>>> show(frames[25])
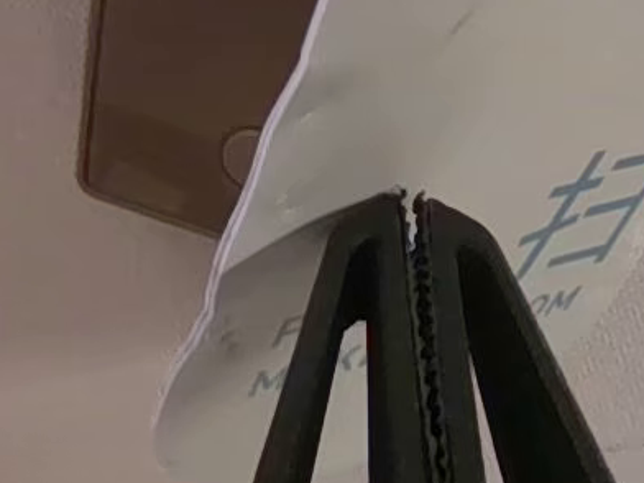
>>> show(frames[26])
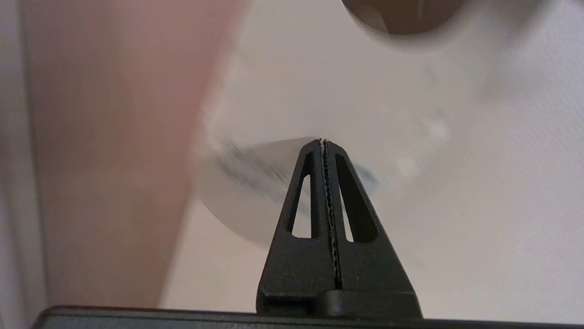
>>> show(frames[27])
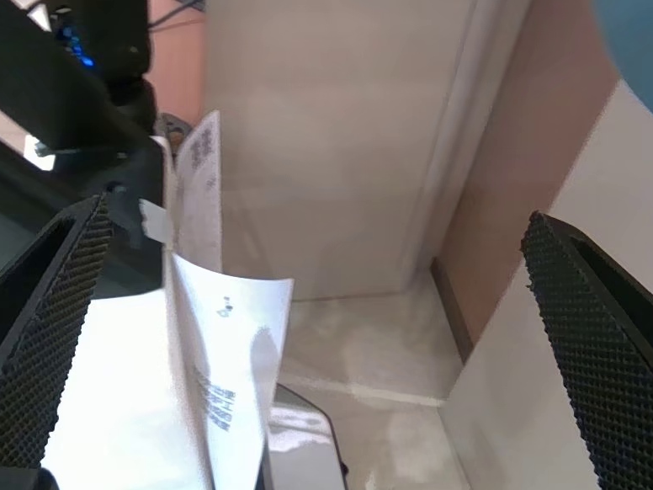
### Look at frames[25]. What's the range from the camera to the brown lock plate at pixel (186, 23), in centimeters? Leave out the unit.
19.5

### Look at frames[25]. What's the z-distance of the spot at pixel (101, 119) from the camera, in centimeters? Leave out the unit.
21.2

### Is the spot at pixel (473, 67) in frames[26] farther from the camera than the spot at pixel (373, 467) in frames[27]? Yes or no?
No.

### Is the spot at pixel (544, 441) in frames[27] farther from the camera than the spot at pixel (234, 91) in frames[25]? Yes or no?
Yes.

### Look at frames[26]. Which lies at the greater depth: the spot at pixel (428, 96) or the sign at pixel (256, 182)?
sign at pixel (256, 182)

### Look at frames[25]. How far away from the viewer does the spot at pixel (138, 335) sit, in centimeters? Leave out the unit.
26.8

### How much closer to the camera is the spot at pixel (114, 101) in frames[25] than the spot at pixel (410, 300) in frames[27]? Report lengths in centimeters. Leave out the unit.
99.2

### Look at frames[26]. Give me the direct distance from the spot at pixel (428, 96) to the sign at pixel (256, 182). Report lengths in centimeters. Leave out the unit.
13.4

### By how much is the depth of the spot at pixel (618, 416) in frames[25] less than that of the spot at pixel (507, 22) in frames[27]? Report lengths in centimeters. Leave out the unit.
57.9

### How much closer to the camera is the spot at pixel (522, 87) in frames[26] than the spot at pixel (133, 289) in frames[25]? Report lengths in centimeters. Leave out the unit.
10.8

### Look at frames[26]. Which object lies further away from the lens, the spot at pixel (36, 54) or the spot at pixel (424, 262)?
spot at pixel (36, 54)

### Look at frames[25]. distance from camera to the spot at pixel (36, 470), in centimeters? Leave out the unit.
31.2

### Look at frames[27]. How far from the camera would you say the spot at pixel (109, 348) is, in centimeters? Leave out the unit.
20.9

